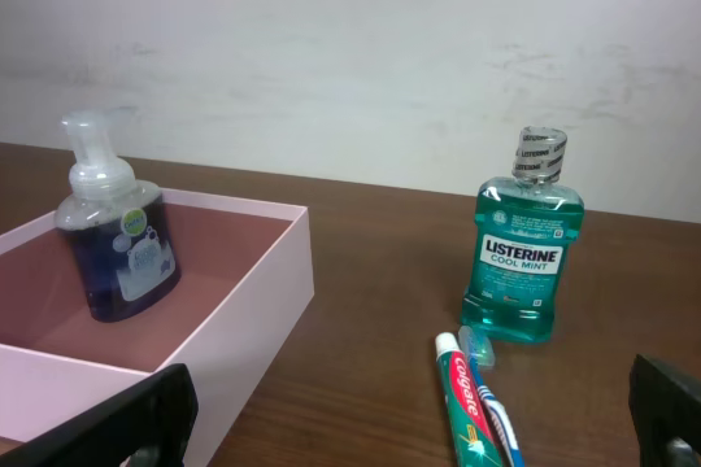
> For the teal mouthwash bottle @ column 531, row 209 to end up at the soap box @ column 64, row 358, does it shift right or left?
Left.
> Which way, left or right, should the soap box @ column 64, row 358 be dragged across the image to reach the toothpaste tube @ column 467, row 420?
Right.
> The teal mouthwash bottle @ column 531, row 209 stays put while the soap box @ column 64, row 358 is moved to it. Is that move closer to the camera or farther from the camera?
Farther.
